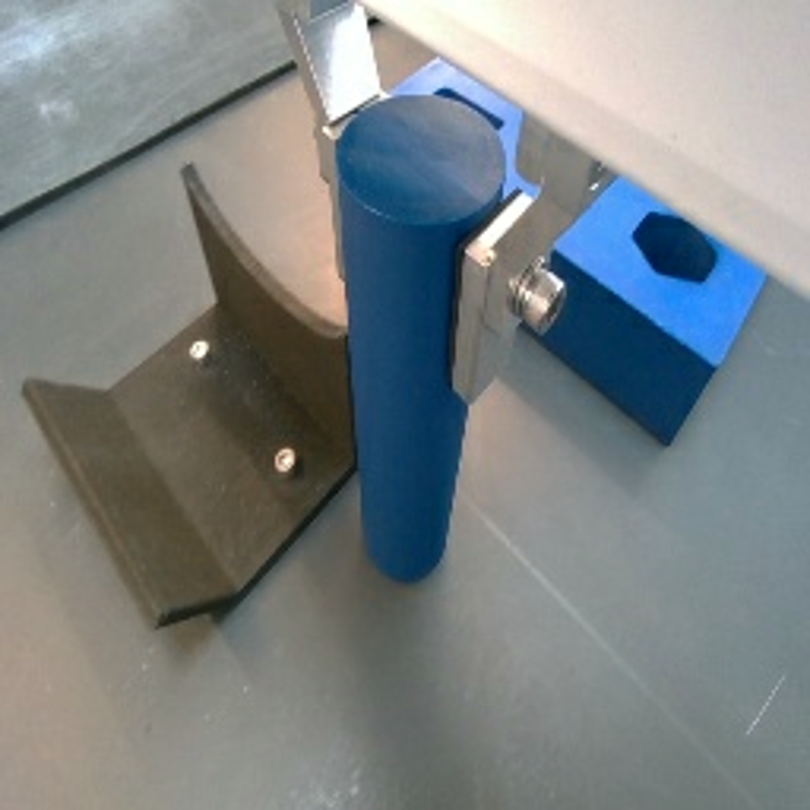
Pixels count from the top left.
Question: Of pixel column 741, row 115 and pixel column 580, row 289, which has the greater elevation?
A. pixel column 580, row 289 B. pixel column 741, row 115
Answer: B. pixel column 741, row 115

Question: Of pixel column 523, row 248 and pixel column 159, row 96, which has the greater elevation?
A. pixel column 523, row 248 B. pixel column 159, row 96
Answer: A. pixel column 523, row 248

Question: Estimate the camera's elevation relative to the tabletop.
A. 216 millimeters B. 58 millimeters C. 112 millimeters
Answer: A. 216 millimeters

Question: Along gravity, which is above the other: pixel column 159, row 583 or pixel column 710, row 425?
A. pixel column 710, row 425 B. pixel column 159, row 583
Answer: B. pixel column 159, row 583

